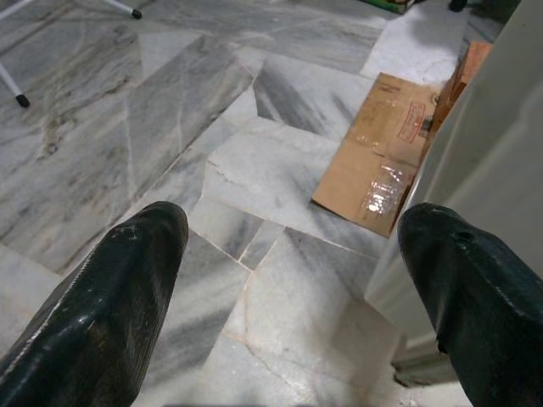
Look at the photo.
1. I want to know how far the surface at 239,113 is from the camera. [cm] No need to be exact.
106 cm
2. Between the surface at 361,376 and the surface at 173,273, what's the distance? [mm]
697 mm
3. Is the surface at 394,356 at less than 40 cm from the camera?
nope
